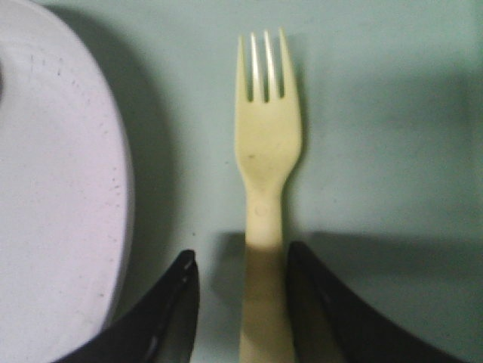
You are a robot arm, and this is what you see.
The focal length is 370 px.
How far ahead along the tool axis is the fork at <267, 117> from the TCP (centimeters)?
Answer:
Still 3.6 cm.
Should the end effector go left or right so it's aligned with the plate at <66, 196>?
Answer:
From what I can see, left.
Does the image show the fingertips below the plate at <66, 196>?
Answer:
Yes.
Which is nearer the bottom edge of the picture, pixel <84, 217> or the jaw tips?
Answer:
The jaw tips are closer to the bottom edge than pixel <84, 217>.
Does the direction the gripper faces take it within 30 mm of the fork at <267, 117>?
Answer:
No
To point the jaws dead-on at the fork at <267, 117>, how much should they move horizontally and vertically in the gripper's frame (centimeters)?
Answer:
Move 0.7 cm to the right and 4.2 cm up.
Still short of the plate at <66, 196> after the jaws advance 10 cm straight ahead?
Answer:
No
